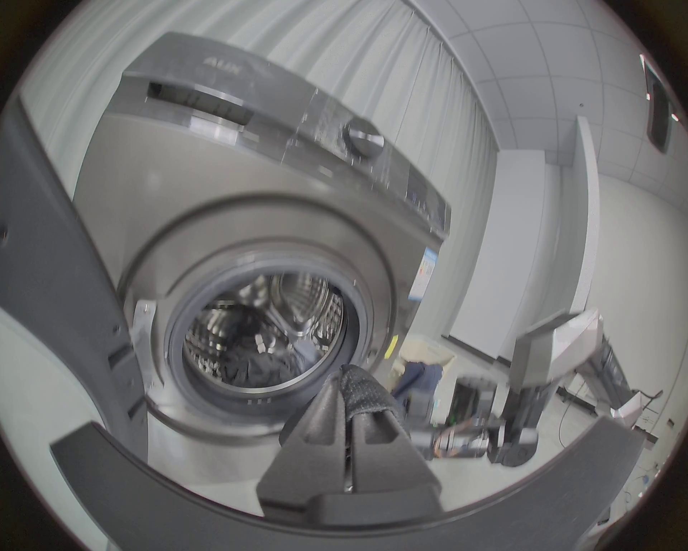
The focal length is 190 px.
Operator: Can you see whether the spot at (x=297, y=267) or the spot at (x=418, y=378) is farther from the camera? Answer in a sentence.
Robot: Ranking the spot at (x=297, y=267) and the spot at (x=418, y=378) by depth, the farther comes out as the spot at (x=418, y=378).
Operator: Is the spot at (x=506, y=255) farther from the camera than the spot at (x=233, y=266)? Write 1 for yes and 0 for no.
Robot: 1
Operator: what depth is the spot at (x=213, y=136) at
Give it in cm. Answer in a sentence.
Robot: From the viewpoint of this photo, the spot at (x=213, y=136) is 12.8 centimetres away.
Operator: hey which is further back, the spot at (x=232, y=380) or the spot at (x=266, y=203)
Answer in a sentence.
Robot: Comparing the spot at (x=232, y=380) with the spot at (x=266, y=203), the object at greater depth is the spot at (x=232, y=380).
